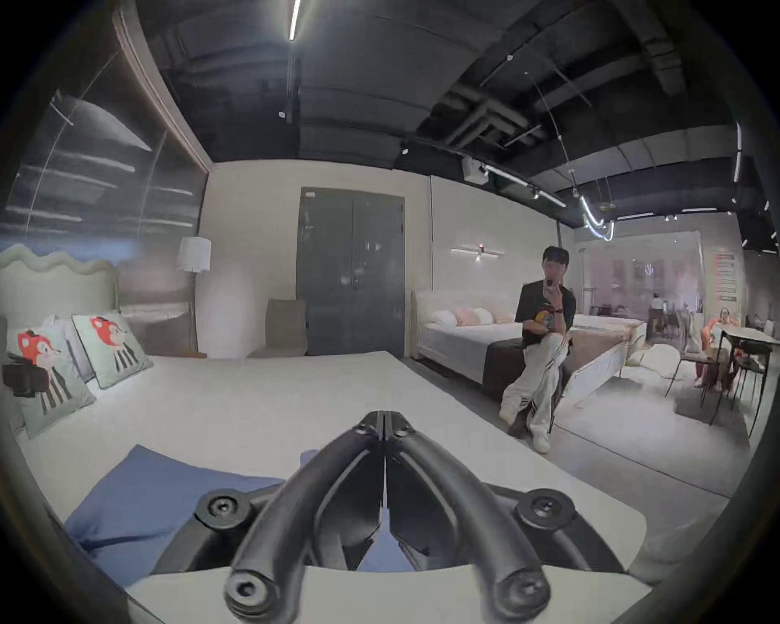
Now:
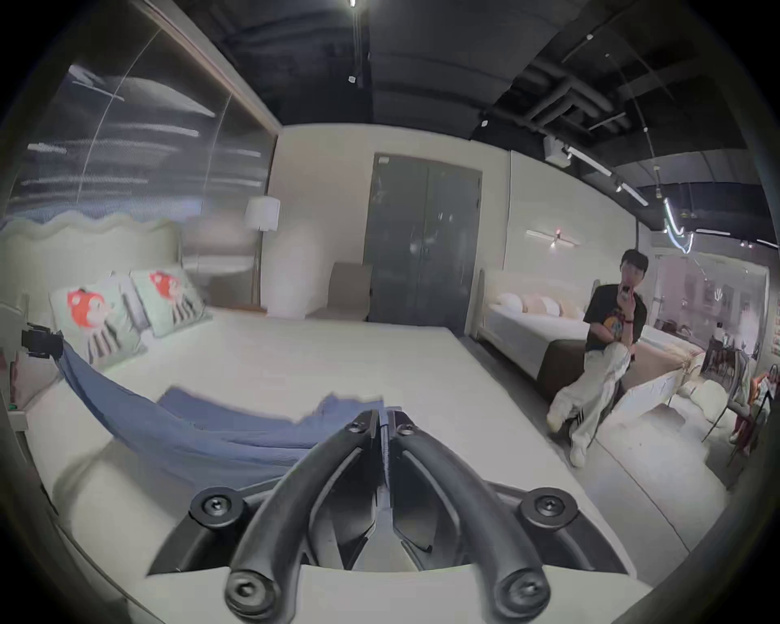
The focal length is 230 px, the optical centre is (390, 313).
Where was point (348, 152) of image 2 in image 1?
[276, 188]
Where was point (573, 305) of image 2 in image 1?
[505, 311]
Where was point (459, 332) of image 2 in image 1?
[400, 355]
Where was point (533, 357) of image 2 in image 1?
[475, 364]
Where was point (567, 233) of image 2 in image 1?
[490, 245]
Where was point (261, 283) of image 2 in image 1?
[197, 329]
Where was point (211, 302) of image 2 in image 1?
[149, 351]
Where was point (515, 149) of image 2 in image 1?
[434, 174]
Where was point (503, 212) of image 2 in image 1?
[427, 235]
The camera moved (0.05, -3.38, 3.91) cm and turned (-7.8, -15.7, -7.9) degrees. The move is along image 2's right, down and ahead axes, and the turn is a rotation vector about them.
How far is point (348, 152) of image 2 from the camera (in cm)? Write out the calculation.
In image 1: (276, 188)
Lens distortion: too large to triangulate
Depth ≈ 246.1 cm
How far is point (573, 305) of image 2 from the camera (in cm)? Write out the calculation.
In image 1: (505, 311)
Lens distortion: too large to triangulate
Depth ≈ 255.0 cm
